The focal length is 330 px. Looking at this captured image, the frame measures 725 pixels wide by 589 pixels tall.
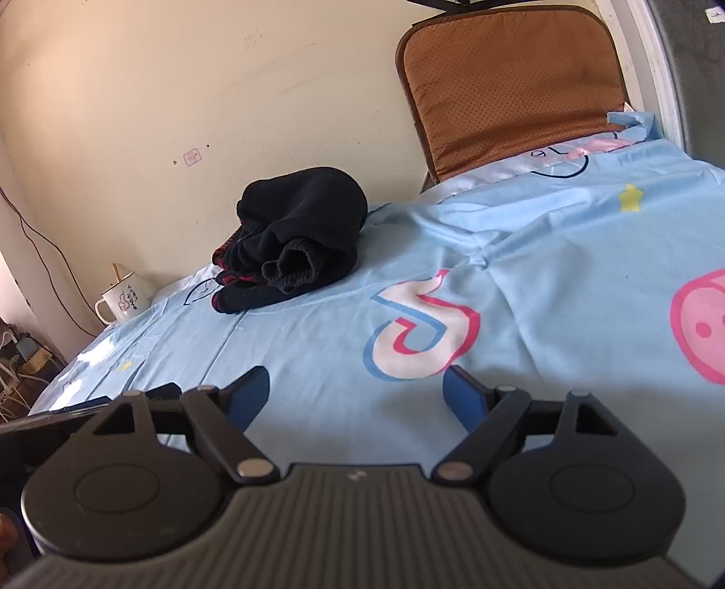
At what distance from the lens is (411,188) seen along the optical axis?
0.50 m

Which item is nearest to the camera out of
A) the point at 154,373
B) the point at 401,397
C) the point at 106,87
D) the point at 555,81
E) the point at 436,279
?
the point at 401,397

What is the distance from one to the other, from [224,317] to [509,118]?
18.18 inches

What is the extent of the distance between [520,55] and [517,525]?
0.53 meters

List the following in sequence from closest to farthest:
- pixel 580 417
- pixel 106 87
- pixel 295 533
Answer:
pixel 295 533, pixel 580 417, pixel 106 87

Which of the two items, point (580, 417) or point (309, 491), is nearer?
point (309, 491)

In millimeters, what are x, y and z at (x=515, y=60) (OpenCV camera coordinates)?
(229, -327, 352)

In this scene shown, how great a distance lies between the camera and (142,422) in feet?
0.22

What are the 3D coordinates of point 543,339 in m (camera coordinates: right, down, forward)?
(0.095, 0.024, 0.148)

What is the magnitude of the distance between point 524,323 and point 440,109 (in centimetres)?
36.9

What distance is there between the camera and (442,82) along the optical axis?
1.277 feet

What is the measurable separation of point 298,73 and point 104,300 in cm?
57.3

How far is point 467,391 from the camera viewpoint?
110 millimetres

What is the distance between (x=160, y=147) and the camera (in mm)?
492

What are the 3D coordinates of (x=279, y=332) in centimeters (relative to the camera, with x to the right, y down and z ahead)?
(-6.1, 3.4, 27.3)

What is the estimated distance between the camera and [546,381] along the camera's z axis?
0.13 metres

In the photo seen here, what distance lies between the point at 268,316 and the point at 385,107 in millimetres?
342

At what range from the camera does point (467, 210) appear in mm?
320

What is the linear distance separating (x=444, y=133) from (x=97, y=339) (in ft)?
2.59

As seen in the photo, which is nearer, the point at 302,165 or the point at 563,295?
the point at 563,295

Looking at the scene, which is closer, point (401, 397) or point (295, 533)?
point (295, 533)

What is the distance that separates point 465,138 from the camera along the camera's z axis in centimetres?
42.6

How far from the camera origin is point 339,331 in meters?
0.24
